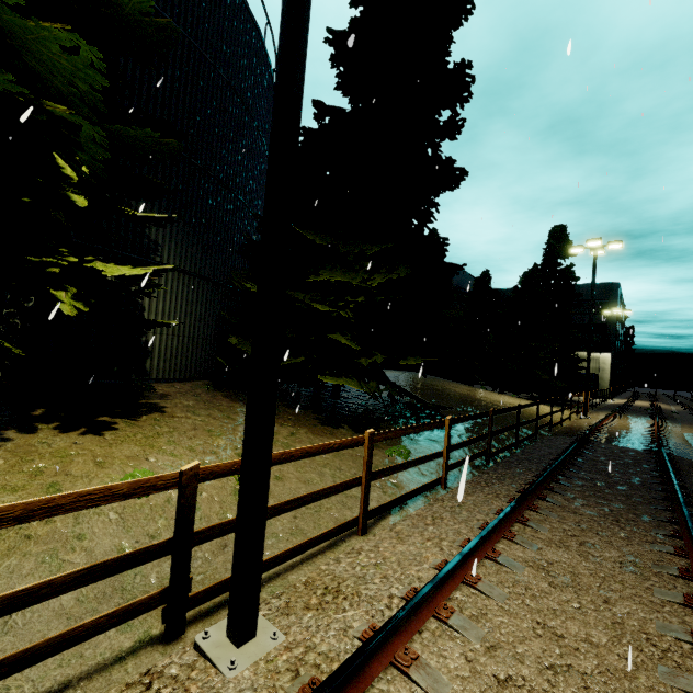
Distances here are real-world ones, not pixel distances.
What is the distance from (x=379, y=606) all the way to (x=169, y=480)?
2.21 meters

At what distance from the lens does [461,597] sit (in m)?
3.46

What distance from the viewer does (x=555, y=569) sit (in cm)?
411

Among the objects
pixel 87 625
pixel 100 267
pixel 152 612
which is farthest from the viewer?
pixel 100 267

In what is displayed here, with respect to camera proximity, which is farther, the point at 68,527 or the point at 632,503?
the point at 632,503

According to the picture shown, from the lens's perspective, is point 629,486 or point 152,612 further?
point 629,486

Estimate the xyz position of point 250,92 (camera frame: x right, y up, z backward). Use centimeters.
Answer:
(-335, 882, -1223)

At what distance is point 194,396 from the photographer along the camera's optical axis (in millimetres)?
8784

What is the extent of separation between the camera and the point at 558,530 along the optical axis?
16.9ft

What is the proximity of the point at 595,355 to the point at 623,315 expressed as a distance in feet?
85.6

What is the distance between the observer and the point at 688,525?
17.0 ft

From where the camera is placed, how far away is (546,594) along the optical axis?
143 inches

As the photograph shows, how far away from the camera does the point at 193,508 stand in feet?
9.63

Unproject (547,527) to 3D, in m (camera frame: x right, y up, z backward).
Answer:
(2.98, -2.69, -5.20)

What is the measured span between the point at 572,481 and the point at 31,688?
874cm

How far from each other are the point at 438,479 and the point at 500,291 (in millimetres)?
56037

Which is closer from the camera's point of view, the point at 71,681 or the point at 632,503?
the point at 71,681

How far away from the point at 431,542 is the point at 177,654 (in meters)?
3.01

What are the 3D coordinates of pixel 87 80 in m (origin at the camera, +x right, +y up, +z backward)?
(-2.90, 2.97, -3.92)

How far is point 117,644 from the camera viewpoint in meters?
2.79

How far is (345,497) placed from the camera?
5748mm

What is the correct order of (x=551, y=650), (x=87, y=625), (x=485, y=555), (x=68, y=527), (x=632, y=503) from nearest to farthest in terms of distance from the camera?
(x=87, y=625), (x=551, y=650), (x=68, y=527), (x=485, y=555), (x=632, y=503)

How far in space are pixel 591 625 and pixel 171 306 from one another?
33.0 ft
